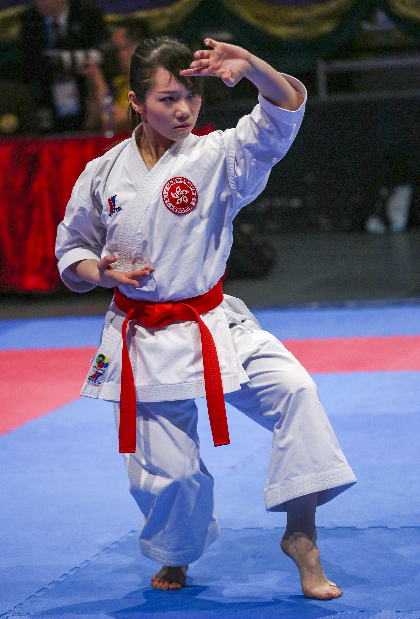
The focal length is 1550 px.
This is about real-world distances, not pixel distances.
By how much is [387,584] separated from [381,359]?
510 centimetres

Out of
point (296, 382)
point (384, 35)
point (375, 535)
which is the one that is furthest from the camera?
point (384, 35)

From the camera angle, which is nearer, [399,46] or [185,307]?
[185,307]

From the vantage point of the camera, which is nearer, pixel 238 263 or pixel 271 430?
pixel 271 430

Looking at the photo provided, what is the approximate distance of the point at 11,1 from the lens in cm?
1580

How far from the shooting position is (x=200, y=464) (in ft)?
14.2

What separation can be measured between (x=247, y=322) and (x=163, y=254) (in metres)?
0.43

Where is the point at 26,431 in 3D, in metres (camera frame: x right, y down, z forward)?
(-0.89, 0.59, 7.51)

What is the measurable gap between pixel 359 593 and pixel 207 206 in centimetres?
111

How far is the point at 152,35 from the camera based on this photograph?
15.0m

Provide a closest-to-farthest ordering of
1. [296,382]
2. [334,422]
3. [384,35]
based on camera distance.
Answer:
1. [296,382]
2. [334,422]
3. [384,35]

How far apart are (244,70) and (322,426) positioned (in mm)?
948

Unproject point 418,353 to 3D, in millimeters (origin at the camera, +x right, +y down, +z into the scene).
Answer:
(1264, 266, 9398)

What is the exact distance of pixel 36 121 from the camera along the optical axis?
15.8 metres

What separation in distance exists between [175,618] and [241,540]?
0.97 metres

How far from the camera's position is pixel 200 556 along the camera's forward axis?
4.38m

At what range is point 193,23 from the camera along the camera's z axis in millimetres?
14969

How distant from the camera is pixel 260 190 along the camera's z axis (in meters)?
4.41

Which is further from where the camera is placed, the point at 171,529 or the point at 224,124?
the point at 224,124

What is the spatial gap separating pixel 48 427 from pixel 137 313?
333cm

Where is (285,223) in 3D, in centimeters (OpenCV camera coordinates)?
(108, -123, 2214)

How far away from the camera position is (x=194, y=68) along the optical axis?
3.80 metres

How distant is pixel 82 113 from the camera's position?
14914mm
